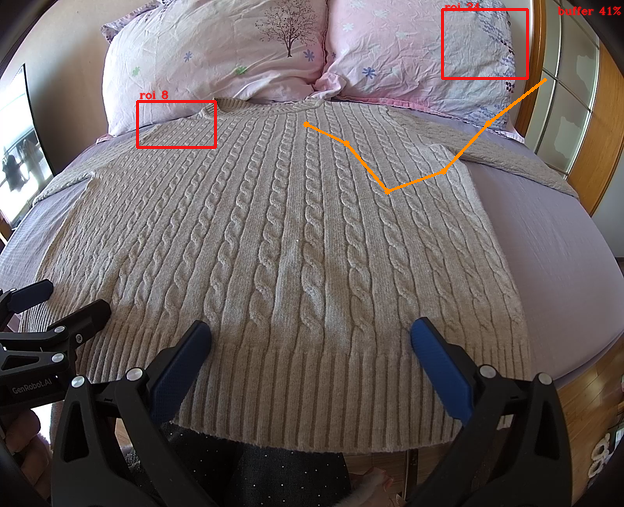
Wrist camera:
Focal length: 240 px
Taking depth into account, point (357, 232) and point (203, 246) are 0.099 m apart.
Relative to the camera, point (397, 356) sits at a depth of 0.100 m.
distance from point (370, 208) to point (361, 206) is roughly 0.006 m
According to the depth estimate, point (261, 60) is 0.295 m from the camera.
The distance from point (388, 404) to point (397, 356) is 0.024 m.
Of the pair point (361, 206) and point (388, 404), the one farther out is point (361, 206).
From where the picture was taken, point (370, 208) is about 0.164 m away.
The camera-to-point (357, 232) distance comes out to 0.149 m.
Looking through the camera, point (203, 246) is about 0.145 m away.
